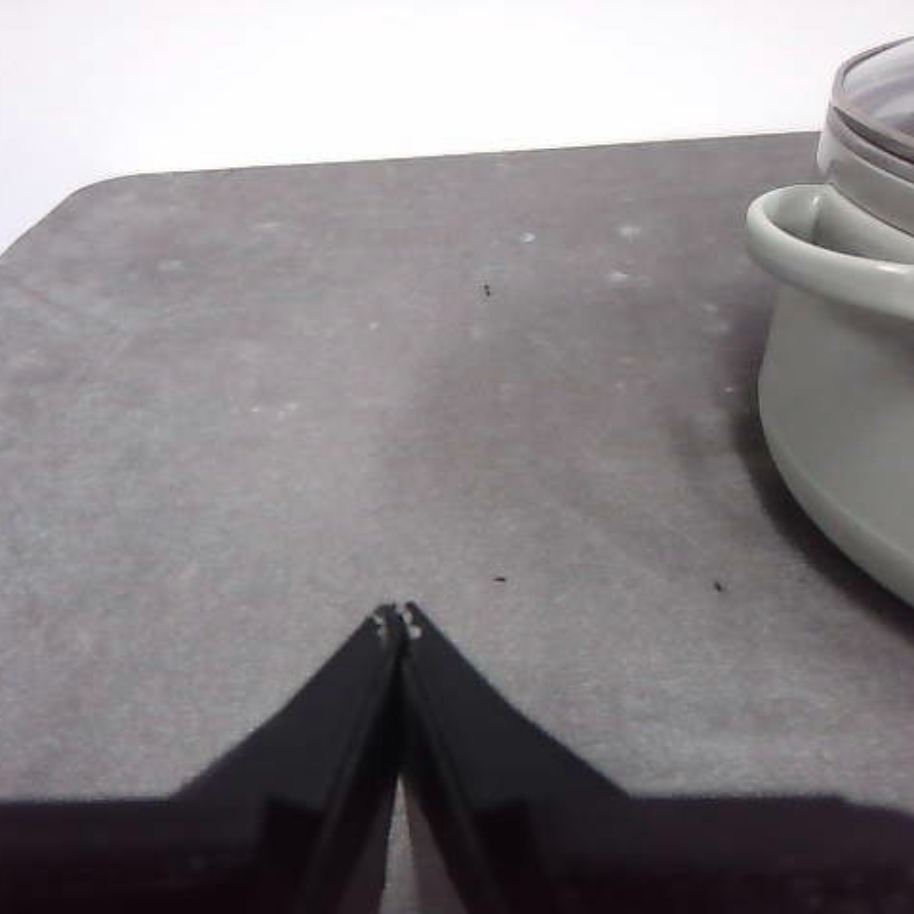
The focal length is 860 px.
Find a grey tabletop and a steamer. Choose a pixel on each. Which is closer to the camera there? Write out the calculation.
Grey tabletop: at (252, 421), depth ~ 41.1 cm
Steamer: at (888, 421), depth ~ 24.6 cm
Depths: 24.6 < 41.1
Closer to the camera: steamer
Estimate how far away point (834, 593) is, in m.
0.287
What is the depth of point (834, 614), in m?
0.279
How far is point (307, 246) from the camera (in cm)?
59.5
